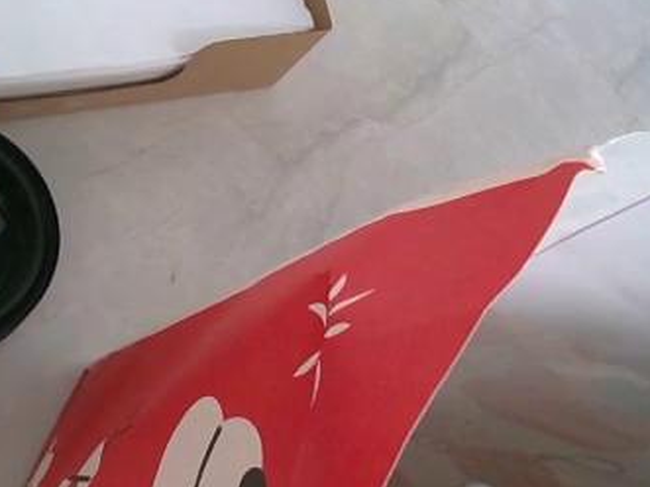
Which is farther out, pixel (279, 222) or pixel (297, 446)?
pixel (279, 222)
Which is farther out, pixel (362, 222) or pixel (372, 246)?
pixel (362, 222)
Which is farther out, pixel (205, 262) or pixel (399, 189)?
pixel (399, 189)
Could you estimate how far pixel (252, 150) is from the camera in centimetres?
37.3
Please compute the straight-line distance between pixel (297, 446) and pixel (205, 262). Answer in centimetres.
25.5
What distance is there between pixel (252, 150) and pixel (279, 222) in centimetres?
3.7
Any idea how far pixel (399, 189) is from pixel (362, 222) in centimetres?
3.1
